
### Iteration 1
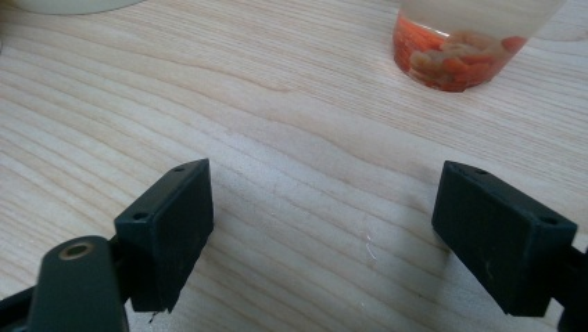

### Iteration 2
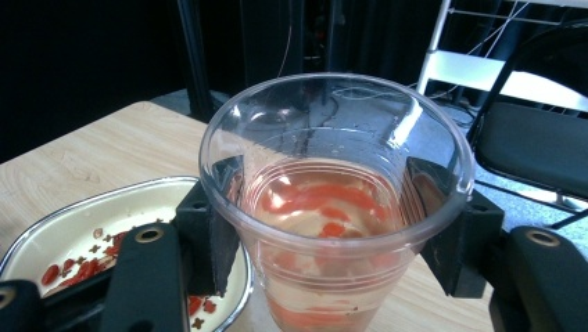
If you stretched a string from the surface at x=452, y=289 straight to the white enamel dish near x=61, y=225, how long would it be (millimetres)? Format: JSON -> {"estimate_mm": 249}
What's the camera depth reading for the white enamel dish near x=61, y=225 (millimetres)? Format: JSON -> {"estimate_mm": 214}
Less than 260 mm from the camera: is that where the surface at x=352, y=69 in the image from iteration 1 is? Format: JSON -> {"estimate": true}
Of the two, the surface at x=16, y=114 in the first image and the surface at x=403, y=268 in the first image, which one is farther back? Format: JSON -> {"estimate": "surface at x=16, y=114 in the first image"}
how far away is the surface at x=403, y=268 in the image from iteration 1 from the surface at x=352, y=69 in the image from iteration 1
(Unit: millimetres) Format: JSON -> {"estimate_mm": 88}
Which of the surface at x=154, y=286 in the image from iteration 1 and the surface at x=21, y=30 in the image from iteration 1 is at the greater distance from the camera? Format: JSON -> {"estimate": "surface at x=21, y=30 in the image from iteration 1"}
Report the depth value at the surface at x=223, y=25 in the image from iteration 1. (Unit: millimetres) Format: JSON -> {"estimate_mm": 153}
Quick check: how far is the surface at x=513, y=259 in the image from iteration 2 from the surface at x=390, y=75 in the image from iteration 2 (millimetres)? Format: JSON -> {"estimate_mm": 2129}
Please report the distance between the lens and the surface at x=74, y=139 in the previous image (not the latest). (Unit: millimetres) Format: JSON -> {"estimate_mm": 122}
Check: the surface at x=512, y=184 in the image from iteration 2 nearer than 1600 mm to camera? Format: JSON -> {"estimate": true}
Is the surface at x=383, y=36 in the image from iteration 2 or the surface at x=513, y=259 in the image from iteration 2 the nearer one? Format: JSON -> {"estimate": "surface at x=513, y=259 in the image from iteration 2"}
